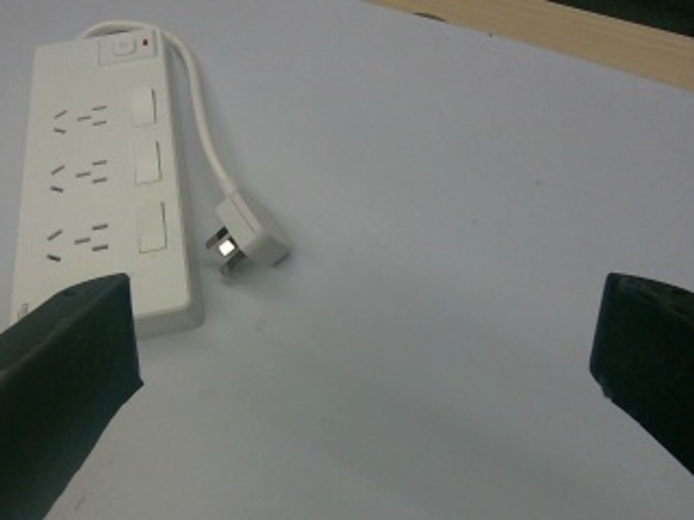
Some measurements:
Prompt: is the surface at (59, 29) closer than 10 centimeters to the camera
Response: no

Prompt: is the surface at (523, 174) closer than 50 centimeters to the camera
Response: yes

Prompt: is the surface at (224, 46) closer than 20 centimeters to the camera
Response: no

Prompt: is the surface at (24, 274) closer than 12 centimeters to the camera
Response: no

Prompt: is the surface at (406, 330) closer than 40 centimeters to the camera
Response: yes

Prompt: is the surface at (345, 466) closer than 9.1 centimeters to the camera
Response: no

